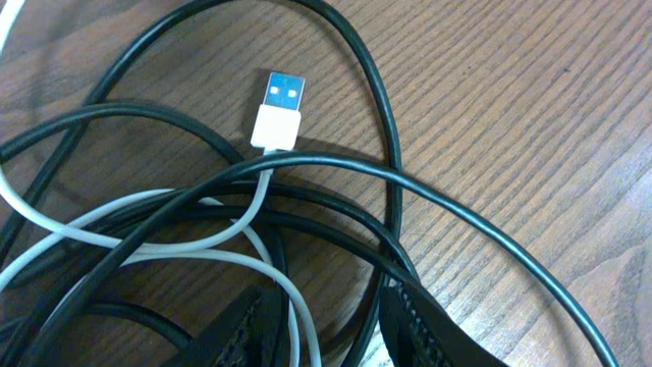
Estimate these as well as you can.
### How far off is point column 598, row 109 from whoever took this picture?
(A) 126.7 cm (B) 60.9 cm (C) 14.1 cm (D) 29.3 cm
C

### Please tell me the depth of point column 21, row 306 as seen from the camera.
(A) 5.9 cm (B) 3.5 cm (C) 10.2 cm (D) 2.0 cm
C

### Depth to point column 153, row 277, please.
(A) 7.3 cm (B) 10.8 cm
B

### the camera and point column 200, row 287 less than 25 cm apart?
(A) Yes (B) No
A

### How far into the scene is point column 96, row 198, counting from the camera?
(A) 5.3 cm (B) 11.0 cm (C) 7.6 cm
B

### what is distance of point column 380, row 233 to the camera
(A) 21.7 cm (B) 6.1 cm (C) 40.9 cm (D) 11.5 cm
D

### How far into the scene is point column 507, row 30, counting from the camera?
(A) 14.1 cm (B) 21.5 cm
A

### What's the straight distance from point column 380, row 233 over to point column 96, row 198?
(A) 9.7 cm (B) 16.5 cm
A

